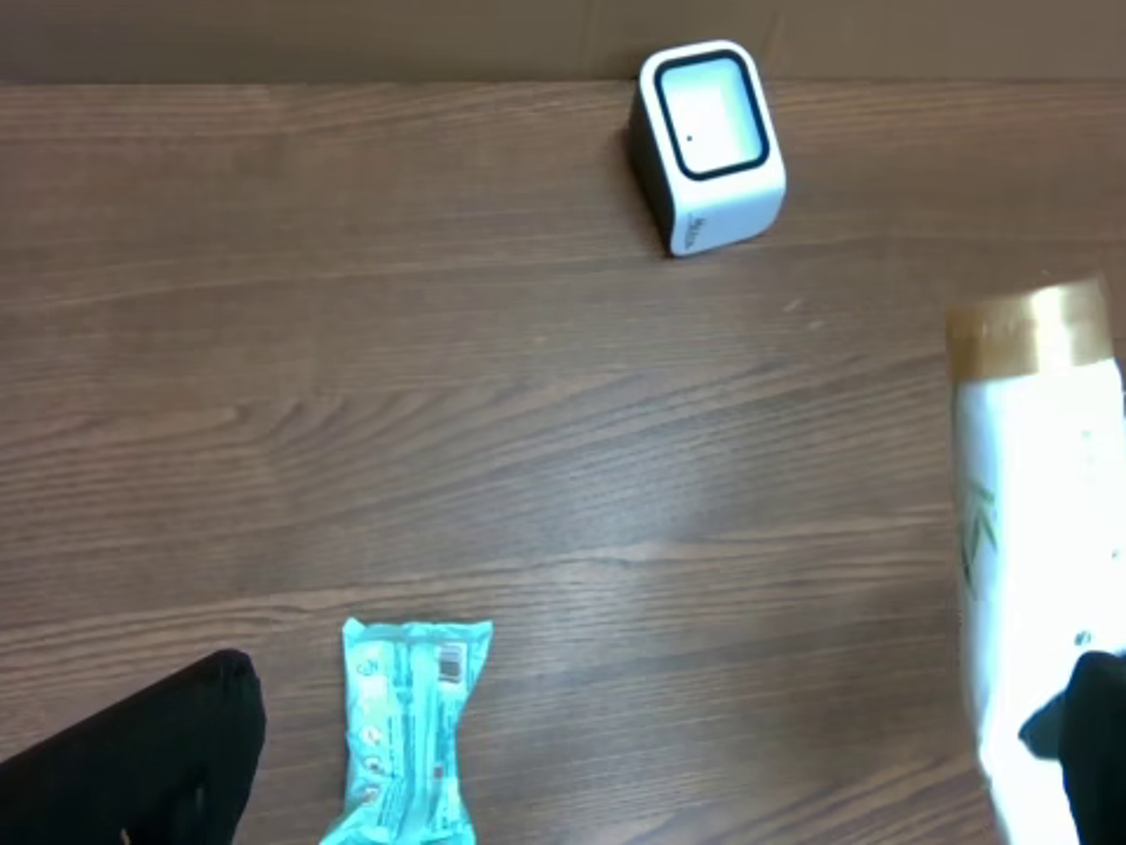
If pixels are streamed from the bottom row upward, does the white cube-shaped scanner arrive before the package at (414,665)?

no

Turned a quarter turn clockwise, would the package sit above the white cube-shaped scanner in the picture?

yes

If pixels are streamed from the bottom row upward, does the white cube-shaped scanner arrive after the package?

yes

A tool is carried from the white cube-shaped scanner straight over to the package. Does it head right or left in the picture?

left

